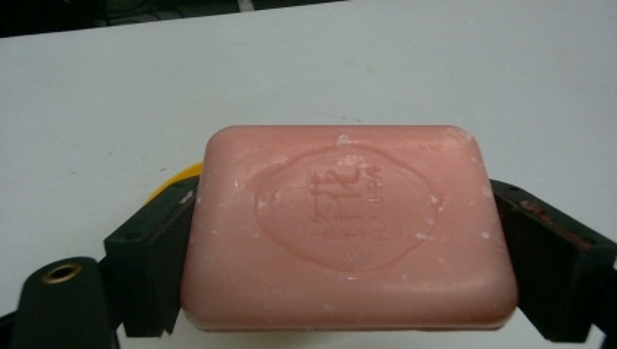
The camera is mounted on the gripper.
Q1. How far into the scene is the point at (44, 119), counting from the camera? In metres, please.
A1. 0.248 m or so.

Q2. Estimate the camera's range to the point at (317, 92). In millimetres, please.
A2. Looks like 284 mm.

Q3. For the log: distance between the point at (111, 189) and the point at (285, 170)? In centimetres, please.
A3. I get 19.5 cm.

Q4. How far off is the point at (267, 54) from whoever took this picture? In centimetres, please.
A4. It's about 30.7 cm away.

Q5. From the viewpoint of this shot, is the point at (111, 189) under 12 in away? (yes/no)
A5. Yes

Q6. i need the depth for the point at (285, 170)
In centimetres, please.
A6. Its depth is about 7.5 cm.

